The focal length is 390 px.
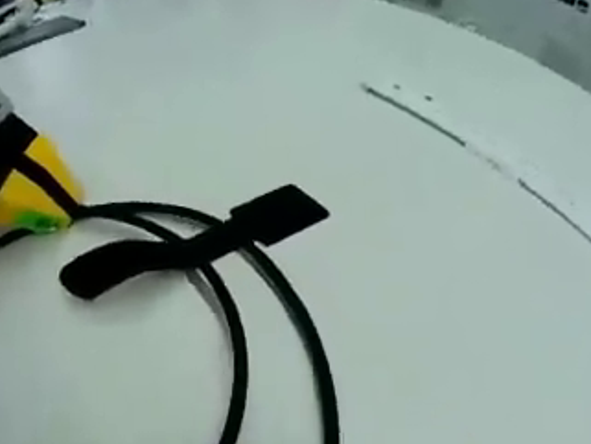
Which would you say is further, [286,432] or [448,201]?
[448,201]

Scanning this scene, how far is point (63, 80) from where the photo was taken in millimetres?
384

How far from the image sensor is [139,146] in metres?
0.26

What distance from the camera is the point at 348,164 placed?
0.826ft

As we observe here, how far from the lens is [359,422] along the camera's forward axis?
0.417 feet

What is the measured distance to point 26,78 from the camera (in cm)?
41.2

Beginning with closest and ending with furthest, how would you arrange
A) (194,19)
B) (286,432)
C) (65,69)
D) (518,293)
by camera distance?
(286,432) < (518,293) < (65,69) < (194,19)

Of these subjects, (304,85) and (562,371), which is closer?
(562,371)

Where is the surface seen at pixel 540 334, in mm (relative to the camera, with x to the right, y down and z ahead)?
(125, 51, 162)

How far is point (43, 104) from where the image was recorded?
33.3 cm

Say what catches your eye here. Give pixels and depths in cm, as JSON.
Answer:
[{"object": "strap", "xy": [199, 242], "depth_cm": 18.6}]

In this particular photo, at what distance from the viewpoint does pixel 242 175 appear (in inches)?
9.25

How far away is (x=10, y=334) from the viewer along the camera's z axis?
0.14m

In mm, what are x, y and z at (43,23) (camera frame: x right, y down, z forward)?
(-600, -530, 725)

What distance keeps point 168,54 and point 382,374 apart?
0.44 meters

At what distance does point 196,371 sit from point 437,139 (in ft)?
0.83

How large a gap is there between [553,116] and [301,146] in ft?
1.19

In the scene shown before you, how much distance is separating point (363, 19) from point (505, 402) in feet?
2.27
